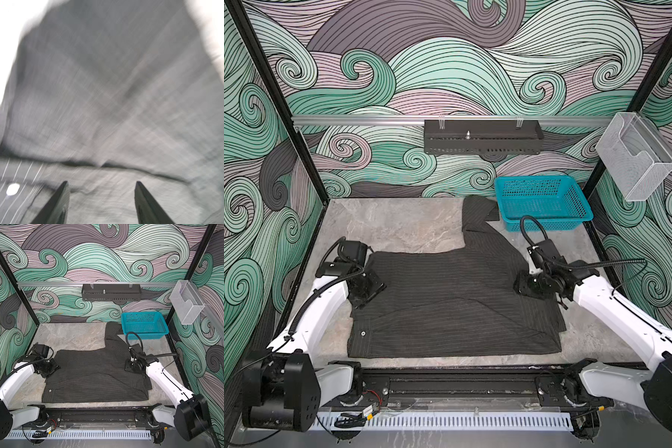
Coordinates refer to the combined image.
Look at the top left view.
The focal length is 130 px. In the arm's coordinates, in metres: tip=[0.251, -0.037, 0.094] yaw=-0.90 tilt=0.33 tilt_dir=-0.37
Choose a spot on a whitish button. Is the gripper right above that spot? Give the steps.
Whitish button: at (13, 188)
Where the gripper would land: (82, 134)
Gap right in the picture: about -0.095 m
Gap up in the picture: about -0.062 m
Picture right, in the arm's axes = (cos(yaw), sin(yaw)) = (cos(-0.90), sin(-0.90)) = (0.622, -0.783)
Picture up, in the arm's axes = (-sin(yaw), cos(yaw)) = (0.783, 0.622)
Move = gap right * picture right + gap up * picture up = -0.095 * (0.622, -0.783) + (-0.062) * (0.783, 0.622) = (-0.108, 0.036) m
Goal = tip + move = (0.251, -0.037) + (-0.108, 0.036) = (0.143, -0.001) m
Length of the move = sqrt((-0.108)^2 + 0.036^2) = 0.114 m
Lined up (within 0.02 m)? 0.114 >= 0.02, so no
